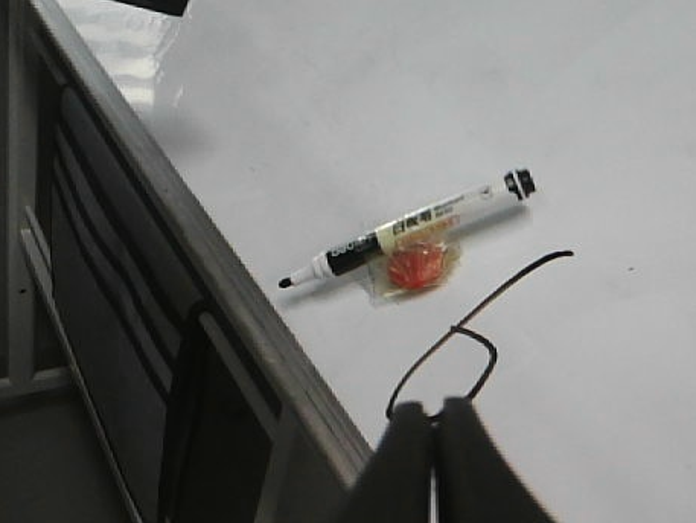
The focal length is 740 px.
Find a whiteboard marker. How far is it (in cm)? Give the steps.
Location: (454, 212)
Opposite edges: (278, 284), (532, 179)
Span in pixels = sqrt((532 - 278)^2 + (284 - 179)^2) = 275 px
Physical span: about 14.4 cm
Depth = focal length * physical span / span in pixels = 740 * 14.4 / 275 = 38.7 cm
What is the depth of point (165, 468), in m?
0.639
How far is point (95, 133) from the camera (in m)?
0.573
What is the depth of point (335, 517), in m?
0.079
